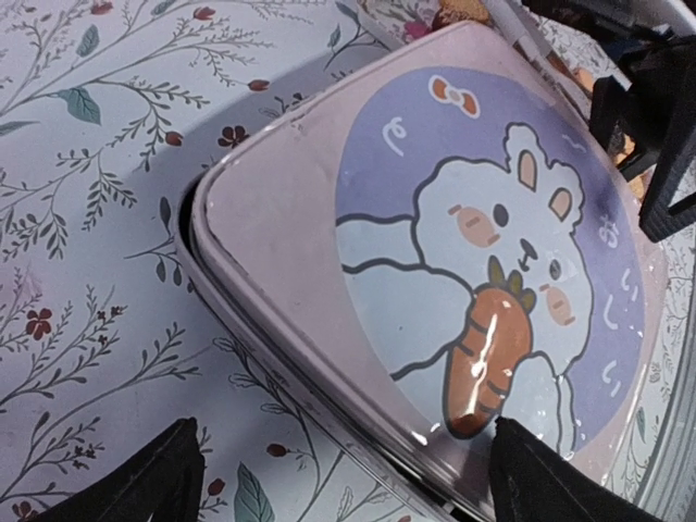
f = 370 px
Input: Depth of the point at x=102, y=264 from the viewer? Answer in a sentence.
Output: That's 13.7 cm.
Input: Depth of the point at x=544, y=52 from the viewer? Answer in a sentence.
Output: That's 24.0 cm.
Input: Depth of the point at x=550, y=284 from the viewer? Answer in a sentence.
Output: That's 11.9 cm.
Input: Depth of the point at x=95, y=252 from the viewer? Answer in a sentence.
Output: That's 13.7 cm.
Input: Depth of the point at x=238, y=508 from the viewer? Answer in a sentence.
Output: That's 12.5 cm.
Input: Depth of the point at x=340, y=328 from the viewer? Answer in a sentence.
Output: That's 8.9 cm.
Input: How far away from the viewer does the point at x=126, y=119 sit? Answer in a sentence.
Output: The camera is 15.8 cm from the point at x=126, y=119.
